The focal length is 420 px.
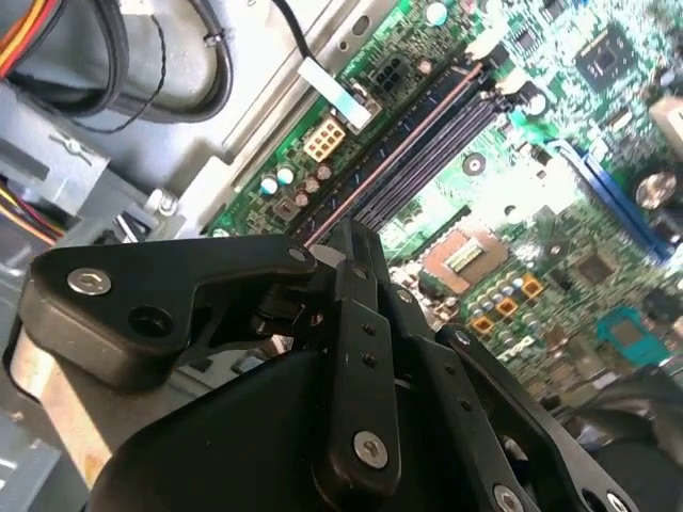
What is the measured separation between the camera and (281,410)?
0.071 meters

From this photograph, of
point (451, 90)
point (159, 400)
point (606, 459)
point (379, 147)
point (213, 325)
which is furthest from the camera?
point (606, 459)

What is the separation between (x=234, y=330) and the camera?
0.336 feet

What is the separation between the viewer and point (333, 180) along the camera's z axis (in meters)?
0.207

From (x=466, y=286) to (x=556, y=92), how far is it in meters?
0.113

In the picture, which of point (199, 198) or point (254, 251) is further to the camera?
point (199, 198)

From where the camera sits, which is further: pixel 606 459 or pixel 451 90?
pixel 606 459

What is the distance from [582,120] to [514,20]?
0.198 feet

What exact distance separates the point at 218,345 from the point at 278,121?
14.3cm

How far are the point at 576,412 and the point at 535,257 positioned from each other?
3.57 inches

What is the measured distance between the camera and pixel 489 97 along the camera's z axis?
190 mm

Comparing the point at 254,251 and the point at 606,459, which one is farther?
the point at 606,459

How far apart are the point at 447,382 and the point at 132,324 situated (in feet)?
0.197

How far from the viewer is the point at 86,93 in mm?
183

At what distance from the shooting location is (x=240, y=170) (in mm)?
221

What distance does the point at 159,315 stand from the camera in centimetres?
7.1

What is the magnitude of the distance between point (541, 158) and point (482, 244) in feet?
0.179

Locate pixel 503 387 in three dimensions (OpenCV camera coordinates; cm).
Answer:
(3.9, 3.2, 10.1)

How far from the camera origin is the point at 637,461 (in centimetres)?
20.2

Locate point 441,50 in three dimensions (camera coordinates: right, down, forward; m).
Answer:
(0.045, -0.091, 0.187)

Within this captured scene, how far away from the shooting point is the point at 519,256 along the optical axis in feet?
0.799

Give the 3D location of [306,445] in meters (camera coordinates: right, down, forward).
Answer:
(-0.005, 0.030, 0.067)

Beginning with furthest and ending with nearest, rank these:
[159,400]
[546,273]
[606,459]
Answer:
1. [546,273]
2. [606,459]
3. [159,400]
